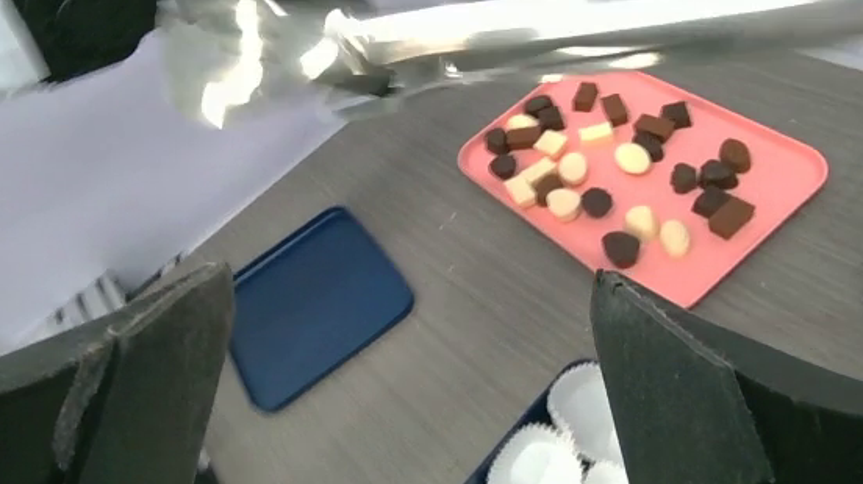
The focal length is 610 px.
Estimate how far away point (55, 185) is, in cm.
69.3
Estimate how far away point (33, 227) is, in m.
0.699
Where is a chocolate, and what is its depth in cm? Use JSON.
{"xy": [737, 211], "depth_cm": 53.0}
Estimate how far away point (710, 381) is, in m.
0.091
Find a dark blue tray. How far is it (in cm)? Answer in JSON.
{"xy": [322, 294], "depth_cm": 63.5}
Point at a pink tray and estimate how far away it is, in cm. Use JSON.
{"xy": [788, 172], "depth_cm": 55.1}
